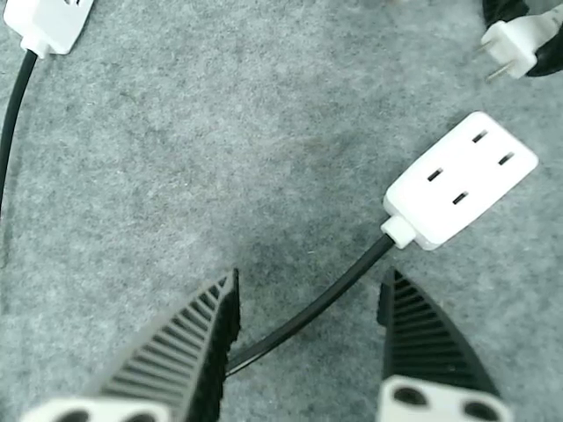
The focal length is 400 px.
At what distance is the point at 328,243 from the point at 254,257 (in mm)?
32

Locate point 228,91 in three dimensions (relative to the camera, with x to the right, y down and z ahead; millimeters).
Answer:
(-25, -59, 196)

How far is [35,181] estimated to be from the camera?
19.9cm

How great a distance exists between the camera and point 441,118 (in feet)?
0.576

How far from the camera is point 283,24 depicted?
0.202 meters

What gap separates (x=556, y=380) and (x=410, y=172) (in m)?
0.091

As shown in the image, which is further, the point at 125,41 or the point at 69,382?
the point at 125,41

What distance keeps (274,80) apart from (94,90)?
9.6 centimetres

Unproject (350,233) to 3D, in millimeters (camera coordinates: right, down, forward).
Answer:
(30, 9, 168)

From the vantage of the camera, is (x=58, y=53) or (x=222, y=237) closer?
(x=222, y=237)

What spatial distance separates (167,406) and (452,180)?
0.394 ft

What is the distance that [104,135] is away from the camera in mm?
200

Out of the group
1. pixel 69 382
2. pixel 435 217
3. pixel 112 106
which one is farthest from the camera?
pixel 112 106

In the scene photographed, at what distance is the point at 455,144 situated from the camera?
149 millimetres

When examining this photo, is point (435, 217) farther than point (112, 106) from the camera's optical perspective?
No

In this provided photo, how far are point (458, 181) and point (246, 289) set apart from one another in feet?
0.306

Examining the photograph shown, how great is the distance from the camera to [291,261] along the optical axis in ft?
0.552

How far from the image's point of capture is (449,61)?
0.600 feet

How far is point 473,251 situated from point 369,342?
0.055 meters

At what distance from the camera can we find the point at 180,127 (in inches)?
7.67

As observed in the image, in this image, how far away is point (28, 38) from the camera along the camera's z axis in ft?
0.652

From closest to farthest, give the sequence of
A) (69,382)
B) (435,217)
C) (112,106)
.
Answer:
(435,217), (69,382), (112,106)

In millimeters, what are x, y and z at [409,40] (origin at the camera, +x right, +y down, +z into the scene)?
(62, -81, 189)
